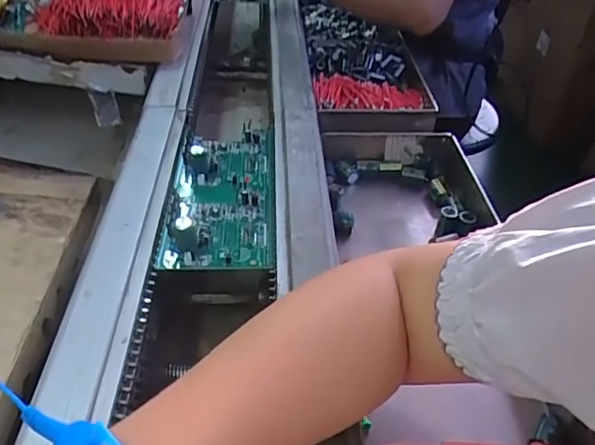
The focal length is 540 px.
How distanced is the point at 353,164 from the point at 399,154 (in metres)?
0.055

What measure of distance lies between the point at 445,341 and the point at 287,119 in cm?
37.5

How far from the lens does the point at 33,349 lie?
1.290ft

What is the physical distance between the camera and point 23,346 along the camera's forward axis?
0.386m

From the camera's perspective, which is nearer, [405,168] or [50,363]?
[50,363]

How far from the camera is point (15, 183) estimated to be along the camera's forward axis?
53.0cm

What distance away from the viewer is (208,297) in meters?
0.499

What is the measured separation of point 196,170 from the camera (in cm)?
52.7

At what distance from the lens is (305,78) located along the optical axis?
0.698m

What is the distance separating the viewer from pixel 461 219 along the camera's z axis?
1.753ft

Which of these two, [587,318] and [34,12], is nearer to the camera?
[587,318]

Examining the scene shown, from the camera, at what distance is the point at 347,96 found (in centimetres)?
68.1

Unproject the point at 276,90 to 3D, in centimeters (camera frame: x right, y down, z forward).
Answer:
(-2.5, -15.9, 64.7)

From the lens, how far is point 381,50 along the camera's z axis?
2.599ft

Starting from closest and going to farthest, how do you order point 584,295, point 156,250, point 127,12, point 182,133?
1. point 584,295
2. point 156,250
3. point 182,133
4. point 127,12

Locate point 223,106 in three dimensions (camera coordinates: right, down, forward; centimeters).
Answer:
(-12.3, -19.2, 88.7)

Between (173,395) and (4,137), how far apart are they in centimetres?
69.4

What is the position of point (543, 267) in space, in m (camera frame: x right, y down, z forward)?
(0.108, 0.020, 0.235)

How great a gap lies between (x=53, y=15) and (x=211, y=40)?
25.8cm

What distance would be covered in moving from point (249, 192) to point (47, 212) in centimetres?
19.0

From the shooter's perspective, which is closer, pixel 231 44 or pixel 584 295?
pixel 584 295

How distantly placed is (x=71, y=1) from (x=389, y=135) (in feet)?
1.554

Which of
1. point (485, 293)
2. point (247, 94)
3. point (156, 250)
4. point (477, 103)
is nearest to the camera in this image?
point (485, 293)
